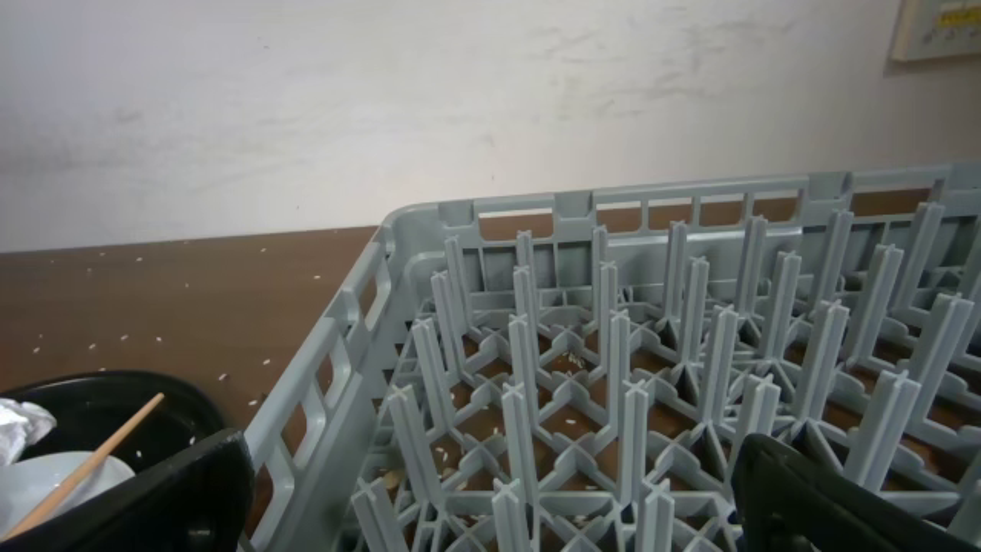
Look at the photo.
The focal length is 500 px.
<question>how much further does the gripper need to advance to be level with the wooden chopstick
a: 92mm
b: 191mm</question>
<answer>b</answer>
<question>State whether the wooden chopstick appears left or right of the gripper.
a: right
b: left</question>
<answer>b</answer>
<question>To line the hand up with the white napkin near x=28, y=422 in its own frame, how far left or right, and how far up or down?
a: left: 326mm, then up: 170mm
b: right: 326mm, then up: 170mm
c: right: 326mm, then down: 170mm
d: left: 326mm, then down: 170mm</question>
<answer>d</answer>
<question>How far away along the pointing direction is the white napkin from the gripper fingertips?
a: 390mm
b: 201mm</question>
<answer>b</answer>
